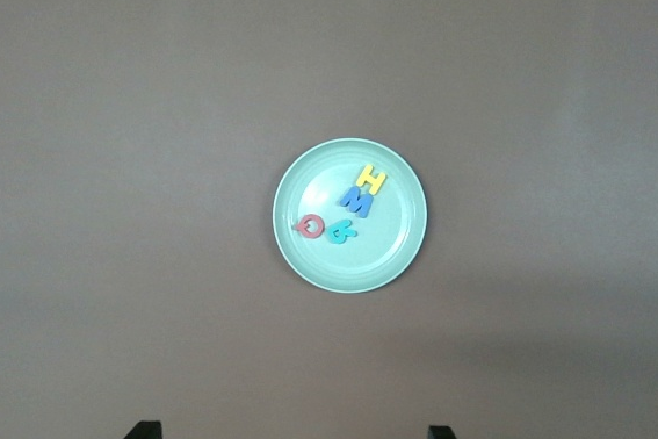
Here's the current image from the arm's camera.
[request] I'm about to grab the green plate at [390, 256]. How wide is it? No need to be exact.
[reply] Just about 20 cm.
